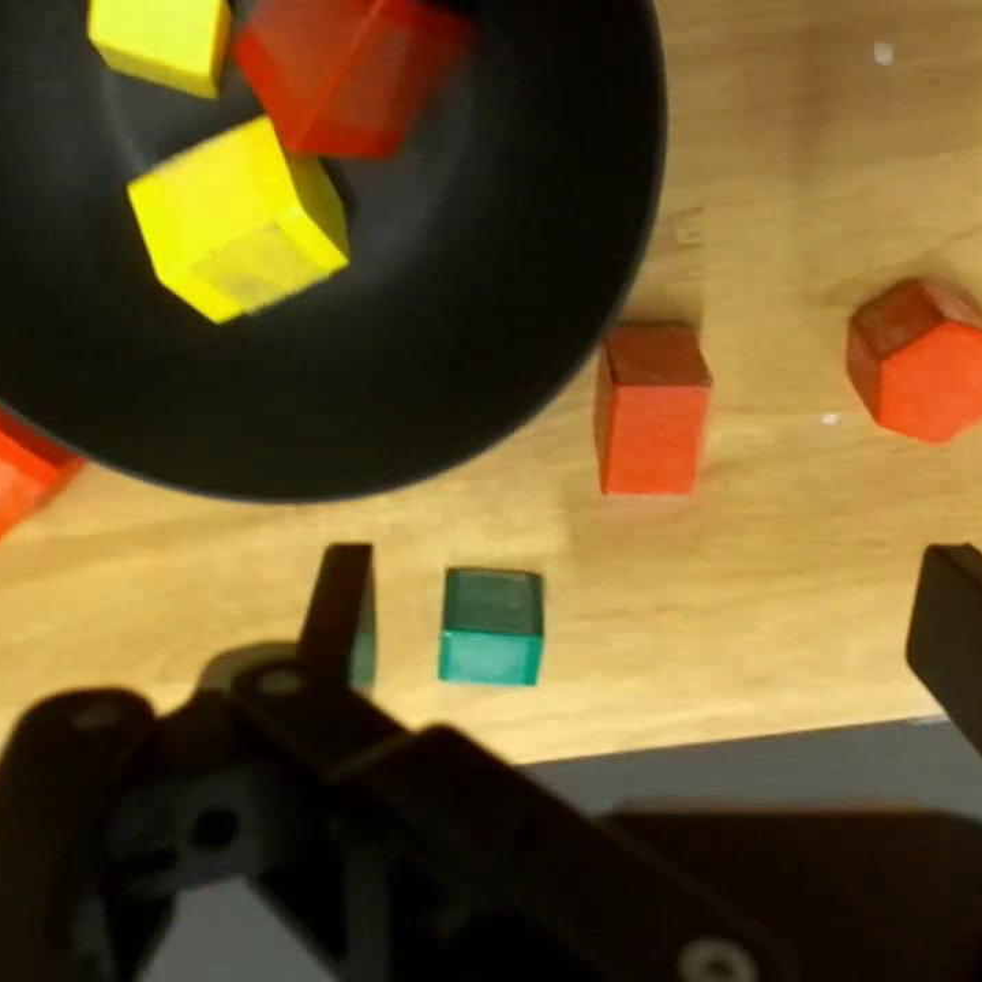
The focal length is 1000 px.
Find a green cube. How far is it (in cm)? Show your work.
Position in the image: (491, 618)
Endpoints: (488, 684), (496, 570)
Apparent size = √((496 − 488)² + (684 − 570)²) = 114 px
Real size ≈ 3.9 cm
Depth = focal length × real size ÷ apparent size = 1000 × 3.9 ÷ 114 = 34.2 cm
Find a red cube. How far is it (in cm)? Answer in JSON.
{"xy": [345, 59], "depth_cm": 21.4}
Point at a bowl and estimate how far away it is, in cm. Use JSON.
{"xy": [322, 400], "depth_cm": 26.2}
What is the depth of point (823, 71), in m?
0.252
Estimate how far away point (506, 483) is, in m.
0.327
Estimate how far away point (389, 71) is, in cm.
22.4
